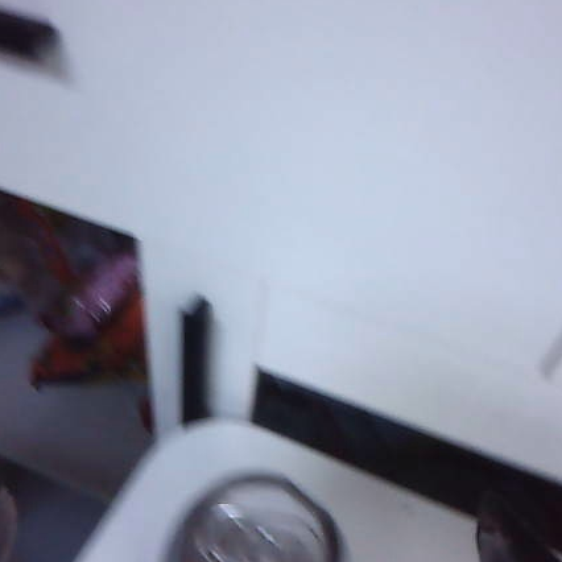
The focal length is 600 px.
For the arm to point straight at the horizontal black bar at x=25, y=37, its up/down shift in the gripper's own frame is 1.5in up.
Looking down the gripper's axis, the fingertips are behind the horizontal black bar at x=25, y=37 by 6.5in.
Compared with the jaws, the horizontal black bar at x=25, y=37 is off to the left.
